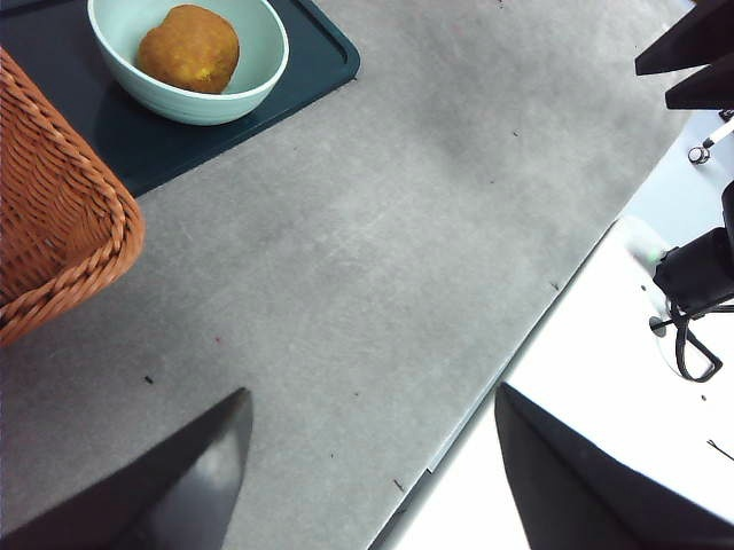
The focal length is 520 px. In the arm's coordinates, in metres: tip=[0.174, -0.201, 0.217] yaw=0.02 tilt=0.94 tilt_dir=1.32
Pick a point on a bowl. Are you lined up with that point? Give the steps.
Bowl: at (120, 22)
Where the gripper would land if lowered straight down: (256, 505)
Gap right in the image ≈ -0.127 m
Gap up in the image ≈ 0.280 m
Image right, in the arm's axes = (cos(yaw), sin(yaw)) = (cos(0.02), sin(0.02)) = (1.000, 0.020)
Image up, in the arm's axes = (-sin(yaw), cos(yaw)) = (-0.020, 1.000)
Move = gap right × image right + gap up × image up = -0.127 × (1.000, 0.020) + 0.280 × (-0.020, 1.000) = (-0.133, 0.277) m
Target = tip + move = (0.174, -0.201) + (-0.133, 0.277) = (0.041, 0.076) m
Length of the move = √((-0.133)² + 0.277²) = 0.307 m
Lined up (within 0.02 m)? 0.307 ≥ 0.02, so no
